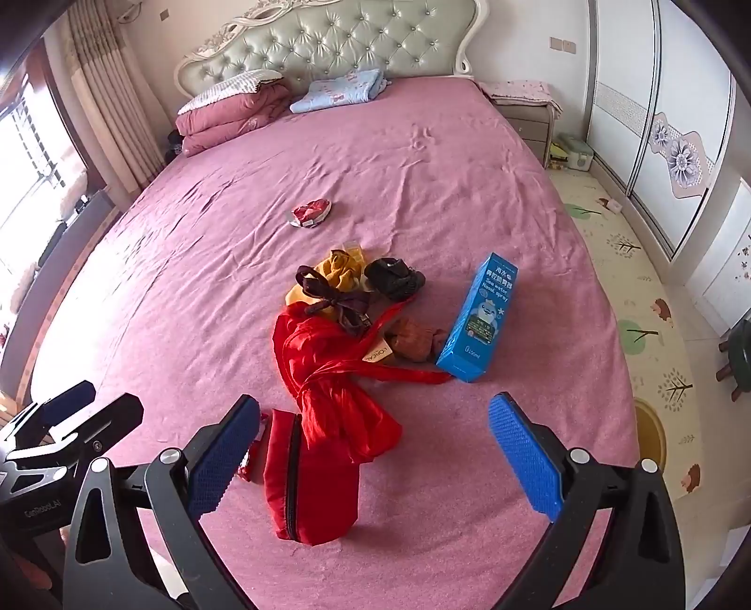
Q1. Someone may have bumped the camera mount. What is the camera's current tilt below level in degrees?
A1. 52 degrees

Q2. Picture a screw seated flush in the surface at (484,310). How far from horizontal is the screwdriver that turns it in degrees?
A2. 71 degrees

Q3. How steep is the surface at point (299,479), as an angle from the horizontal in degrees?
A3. 21 degrees

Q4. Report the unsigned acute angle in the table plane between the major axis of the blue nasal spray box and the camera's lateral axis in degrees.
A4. 59 degrees

